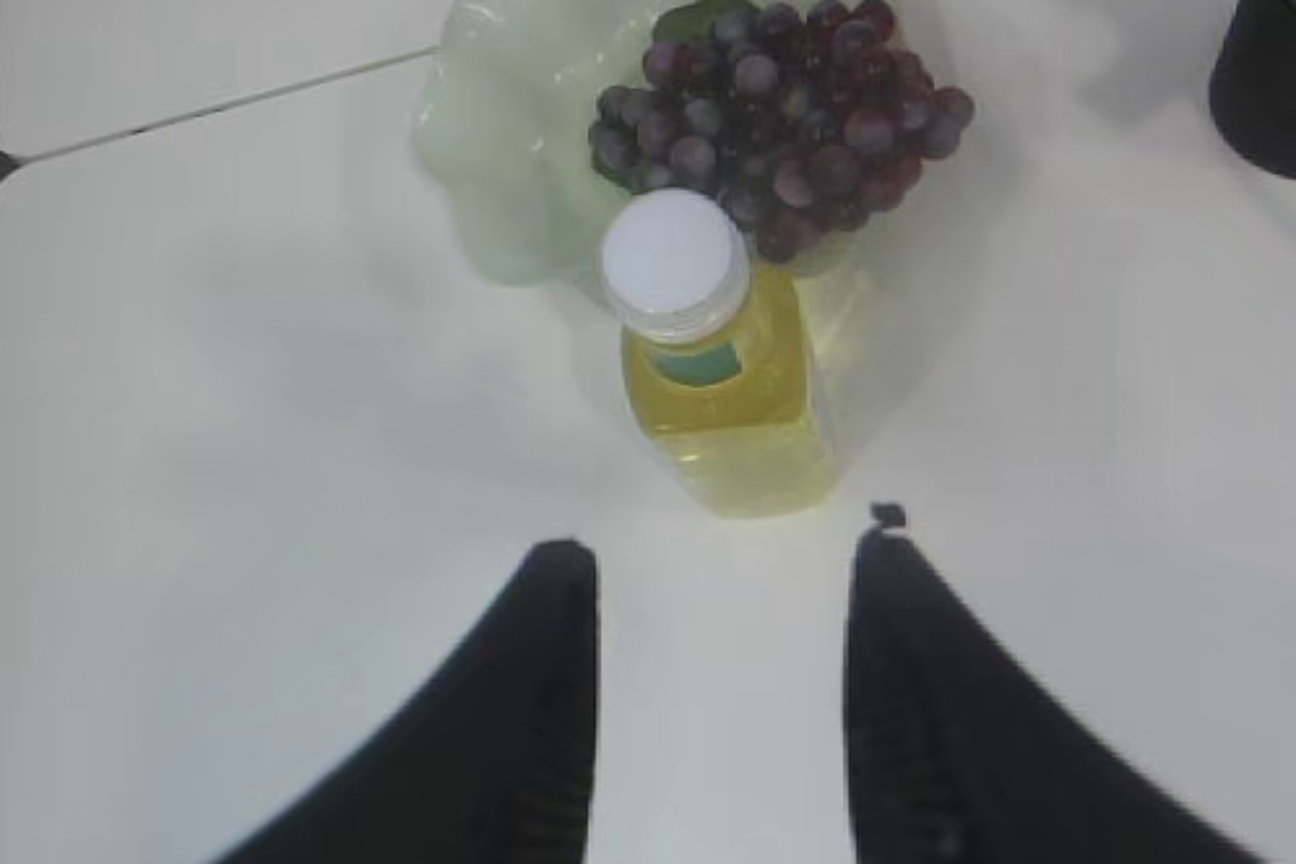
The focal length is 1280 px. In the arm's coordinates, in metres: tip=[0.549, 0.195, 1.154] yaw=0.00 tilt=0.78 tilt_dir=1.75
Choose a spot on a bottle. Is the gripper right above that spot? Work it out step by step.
Bottle: pixel (714, 344)
Spot straight below the gripper: (882, 796)
Offset right in the image ≈ -0.037 m
Offset up in the image ≈ 0.116 m
Image right, in the arm's axes = (cos(yaw), sin(yaw)) = (cos(0.00), sin(0.00)) = (1.000, 0.000)
Image up, in the arm's axes = (-sin(yaw), cos(yaw)) = (0.000, 1.000)
Move = offset right * image right + offset up * image up = -0.037 * (1.000, 0.000) + 0.116 * (0.000, 1.000) = (-0.037, 0.116) m
Target = tip + move = (0.549, 0.195) + (-0.037, 0.116) = (0.512, 0.311) m
Length of the move = sqrt((-0.037)^2 + 0.116^2) = 0.122 m
Lined up (within 0.02 m)? 0.122 >= 0.02, so no
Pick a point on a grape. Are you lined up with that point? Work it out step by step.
Grape: pixel (756, 74)
Spot straight below the gripper: (882, 796)
Offset right in the image ≈ -0.036 m
Offset up in the image ≈ 0.267 m
Image right, in the arm's axes = (cos(yaw), sin(yaw)) = (cos(0.00), sin(0.00)) = (1.000, 0.000)
Image up, in the arm's axes = (-sin(yaw), cos(yaw)) = (0.000, 1.000)
Move = offset right * image right + offset up * image up = -0.036 * (1.000, 0.000) + 0.267 * (0.000, 1.000) = (-0.036, 0.267) m
Target = tip + move = (0.549, 0.195) + (-0.036, 0.267) = (0.513, 0.462) m
Length of the move = sqrt((-0.036)^2 + 0.267^2) = 0.269 m
Lined up (within 0.02 m)? 0.269 >= 0.02, so no
